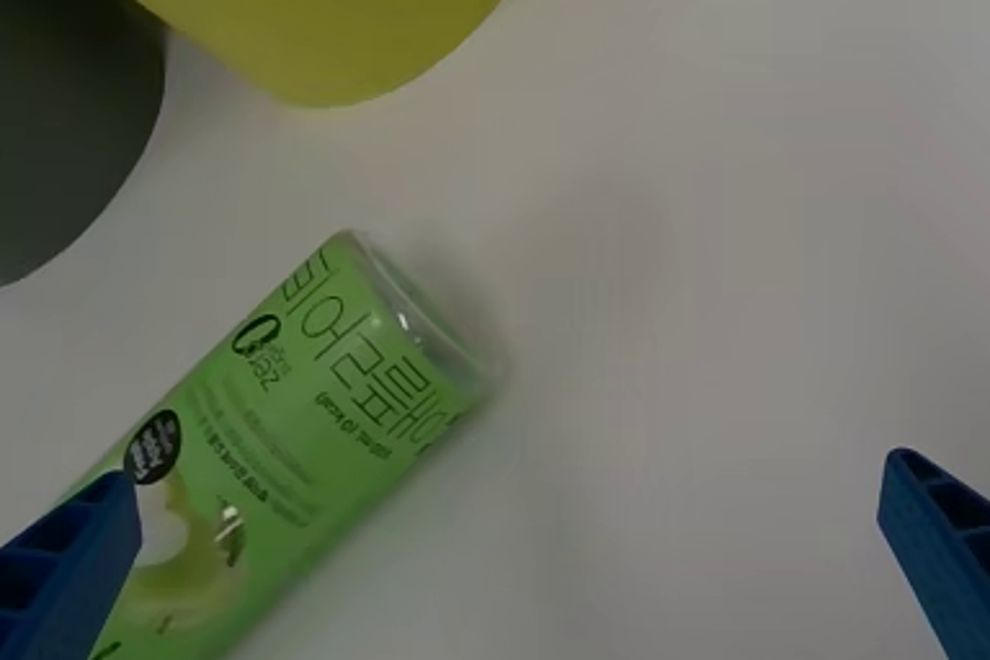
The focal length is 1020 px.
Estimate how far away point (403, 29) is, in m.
0.381
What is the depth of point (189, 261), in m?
0.415
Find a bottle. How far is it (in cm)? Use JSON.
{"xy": [346, 377], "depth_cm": 26.9}
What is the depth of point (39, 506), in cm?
38.5
